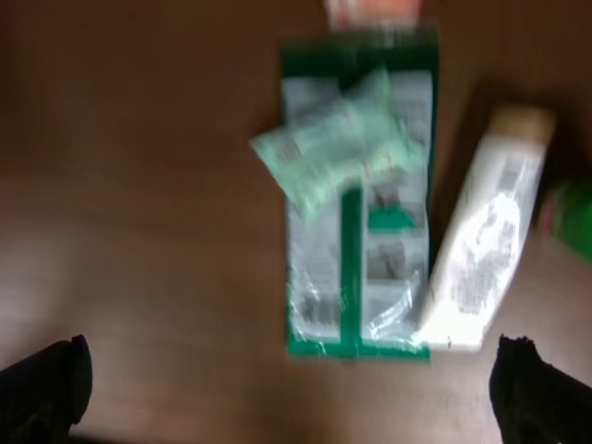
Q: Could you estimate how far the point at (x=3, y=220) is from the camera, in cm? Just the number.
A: 43.6
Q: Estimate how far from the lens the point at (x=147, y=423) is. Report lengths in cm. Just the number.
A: 45.2
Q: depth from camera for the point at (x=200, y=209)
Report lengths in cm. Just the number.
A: 40.5
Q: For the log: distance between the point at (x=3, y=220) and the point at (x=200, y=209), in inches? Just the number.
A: 9.3
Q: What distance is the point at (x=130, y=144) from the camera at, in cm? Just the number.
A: 40.4
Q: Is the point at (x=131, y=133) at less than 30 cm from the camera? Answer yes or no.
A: No.
